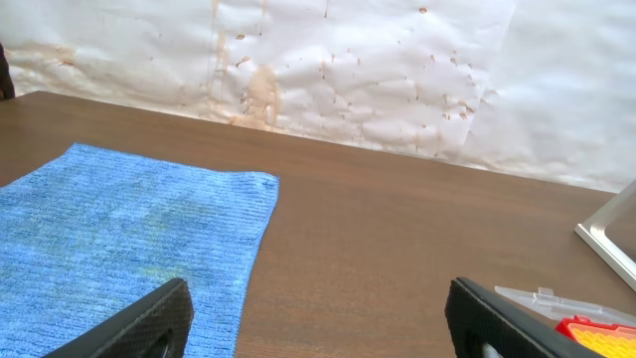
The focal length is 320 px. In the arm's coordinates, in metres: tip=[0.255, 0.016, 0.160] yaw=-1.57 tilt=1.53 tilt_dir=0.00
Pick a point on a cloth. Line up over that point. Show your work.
Cloth: at (120, 222)
Going straight down, the gripper lands: below the image
Error right in the image: about -0.194 m
Error up in the image: about 0.199 m
Image right, in the arm's axes = (cos(yaw), sin(yaw)) = (cos(-1.57), sin(-1.57)) = (0.001, -1.000)
Image up, in the arm's axes = (-sin(yaw), cos(yaw)) = (1.000, 0.001)
Move = error right * image right + error up * image up = -0.194 * (0.001, -1.000) + 0.199 * (1.000, 0.001) = (0.199, 0.194) m
Target = tip + move = (0.255, 0.016) + (0.199, 0.194) = (0.454, 0.210) m
Distance to move = sqrt(0.199^2 + 0.194^2) = 0.278 m
Already lined up (within 0.02 m)? 0.278 >= 0.02, so no
